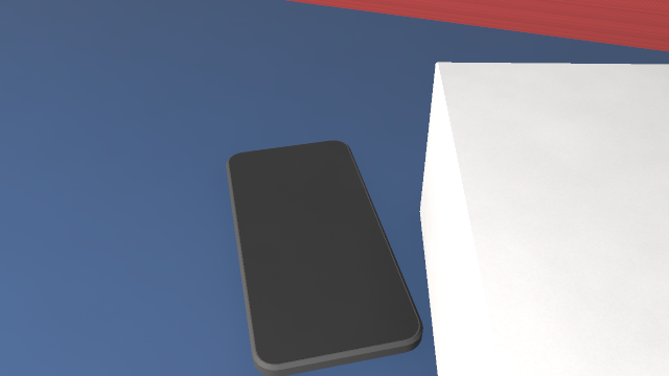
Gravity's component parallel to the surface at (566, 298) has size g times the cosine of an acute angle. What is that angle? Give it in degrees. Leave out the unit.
90
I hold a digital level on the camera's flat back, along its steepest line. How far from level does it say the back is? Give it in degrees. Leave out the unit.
51
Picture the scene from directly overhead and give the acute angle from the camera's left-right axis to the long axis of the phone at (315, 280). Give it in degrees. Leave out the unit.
78
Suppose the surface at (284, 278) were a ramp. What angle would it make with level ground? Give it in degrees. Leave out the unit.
0
